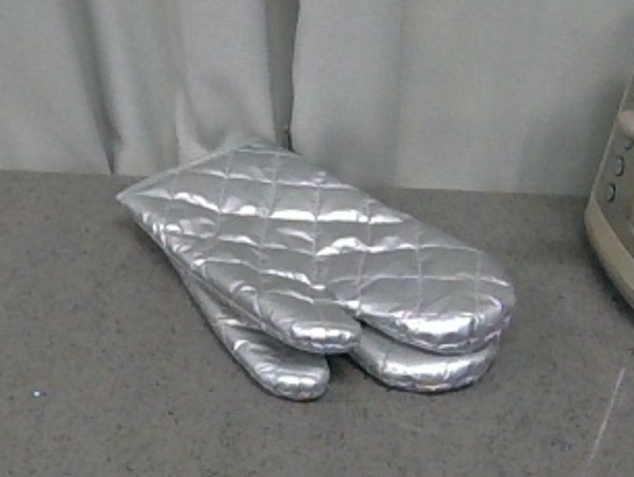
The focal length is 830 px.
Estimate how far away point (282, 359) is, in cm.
49.4
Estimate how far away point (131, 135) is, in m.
0.697
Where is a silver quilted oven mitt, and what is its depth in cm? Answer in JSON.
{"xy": [289, 256], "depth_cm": 56.0}
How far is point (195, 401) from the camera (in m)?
0.492
